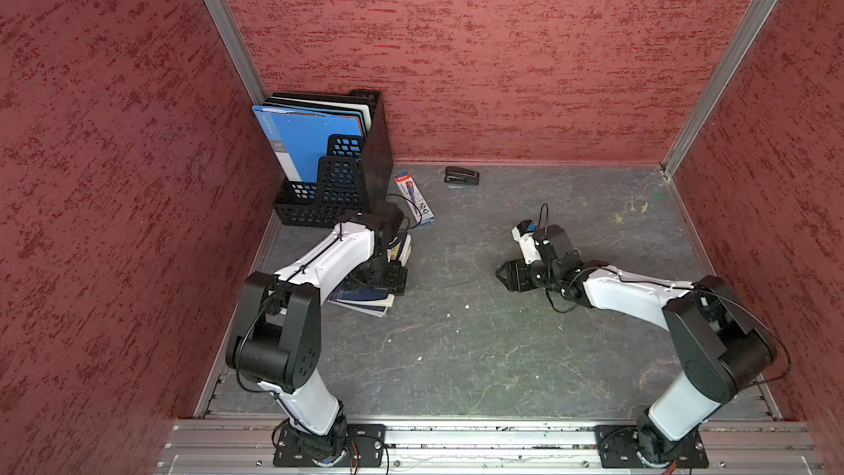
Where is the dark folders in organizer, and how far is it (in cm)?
(308, 102), 92.6 cm
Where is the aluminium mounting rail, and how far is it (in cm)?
(450, 448), 76.8 cm
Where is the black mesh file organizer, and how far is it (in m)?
(357, 170), 0.882 m
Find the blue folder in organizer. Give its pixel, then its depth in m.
(299, 139), 0.940 m
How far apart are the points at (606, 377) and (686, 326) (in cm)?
43.3
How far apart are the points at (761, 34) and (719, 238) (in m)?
0.497
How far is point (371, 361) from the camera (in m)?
0.861
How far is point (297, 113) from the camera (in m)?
0.891
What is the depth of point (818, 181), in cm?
75.0
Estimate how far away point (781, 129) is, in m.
0.839
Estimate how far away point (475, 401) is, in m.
0.812
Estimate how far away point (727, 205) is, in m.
1.018
